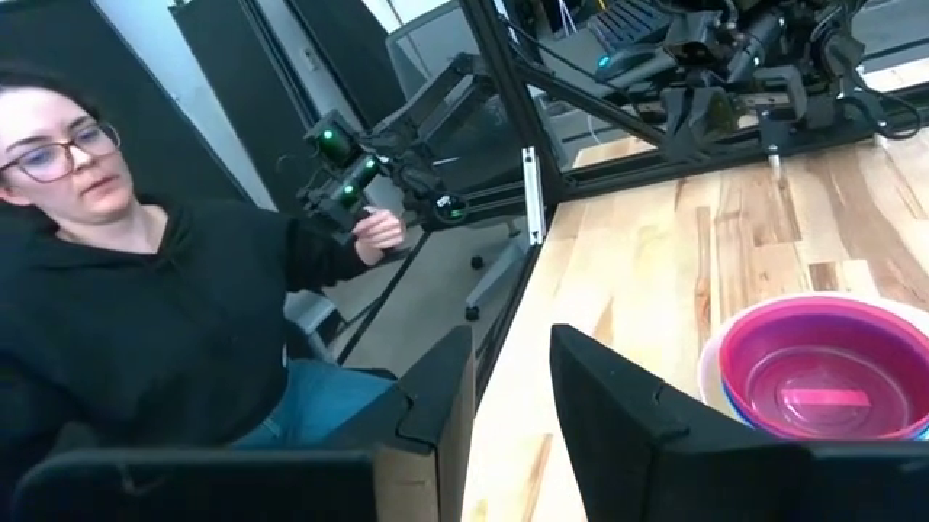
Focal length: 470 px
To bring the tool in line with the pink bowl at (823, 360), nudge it right.
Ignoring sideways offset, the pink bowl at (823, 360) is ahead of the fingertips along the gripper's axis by 20.3 cm.
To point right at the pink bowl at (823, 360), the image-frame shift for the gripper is down.
